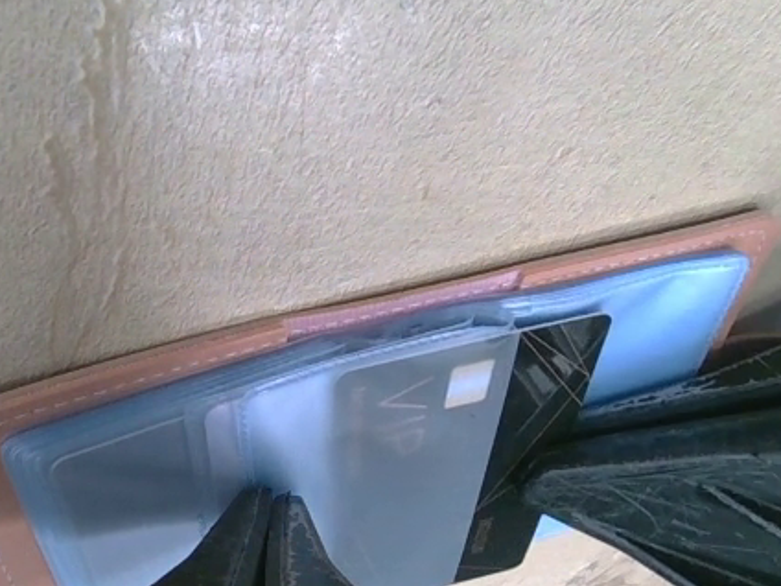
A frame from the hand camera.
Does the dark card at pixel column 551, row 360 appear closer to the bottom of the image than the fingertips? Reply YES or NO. NO.
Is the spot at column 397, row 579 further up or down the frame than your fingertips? In the frame, the spot at column 397, row 579 appears further down.
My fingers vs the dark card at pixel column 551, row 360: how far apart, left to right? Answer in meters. Roughly 0.054 meters to the right.
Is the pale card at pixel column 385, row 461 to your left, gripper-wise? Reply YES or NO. NO
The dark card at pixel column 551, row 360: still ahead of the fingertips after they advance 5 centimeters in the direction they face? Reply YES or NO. NO
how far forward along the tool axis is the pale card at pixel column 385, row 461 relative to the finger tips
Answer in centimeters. Still 1.0 centimeters.
